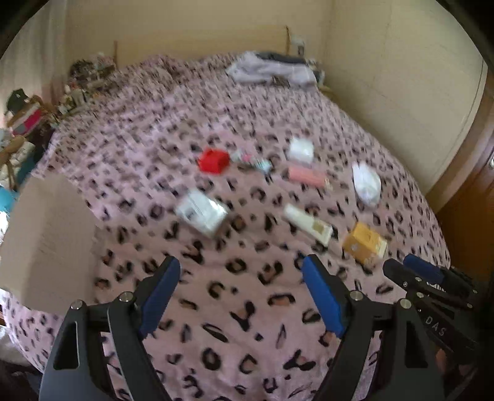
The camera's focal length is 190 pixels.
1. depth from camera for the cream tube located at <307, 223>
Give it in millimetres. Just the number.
344
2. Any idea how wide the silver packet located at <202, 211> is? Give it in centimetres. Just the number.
6.1
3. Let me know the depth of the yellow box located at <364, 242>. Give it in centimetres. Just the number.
29.1
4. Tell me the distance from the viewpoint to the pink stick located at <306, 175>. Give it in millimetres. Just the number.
399
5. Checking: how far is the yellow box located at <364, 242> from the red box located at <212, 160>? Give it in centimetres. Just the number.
34.1
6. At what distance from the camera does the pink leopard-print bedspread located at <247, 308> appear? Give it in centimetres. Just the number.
26.1
